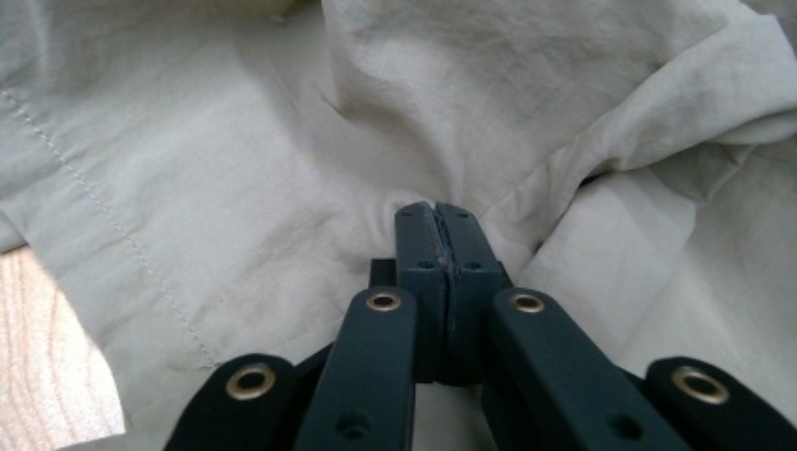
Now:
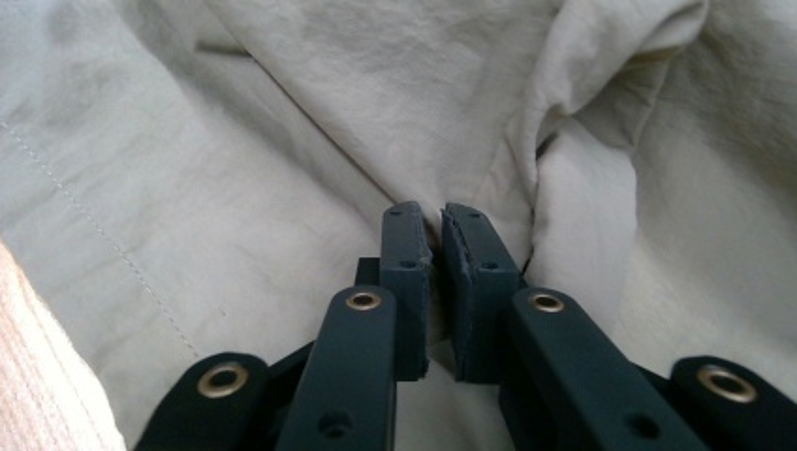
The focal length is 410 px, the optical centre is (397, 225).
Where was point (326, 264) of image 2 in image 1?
hidden
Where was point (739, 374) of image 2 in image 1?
on the gripper
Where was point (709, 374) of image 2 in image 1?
on the gripper
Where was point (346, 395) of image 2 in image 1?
on the gripper
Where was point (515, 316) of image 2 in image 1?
on the gripper
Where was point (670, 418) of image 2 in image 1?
on the gripper
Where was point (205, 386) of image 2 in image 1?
on the gripper
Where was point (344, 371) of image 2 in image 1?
on the gripper
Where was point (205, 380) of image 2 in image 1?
on the gripper
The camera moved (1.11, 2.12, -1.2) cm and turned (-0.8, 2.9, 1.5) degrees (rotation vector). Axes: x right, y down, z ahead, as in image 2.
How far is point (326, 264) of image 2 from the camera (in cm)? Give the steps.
In image 1: hidden, so can't triangulate
Depth by eye ≈ 14.3 cm
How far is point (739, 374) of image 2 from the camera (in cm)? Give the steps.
In image 1: it moves with the camera, so can't triangulate
Depth by eye ≈ 6.0 cm
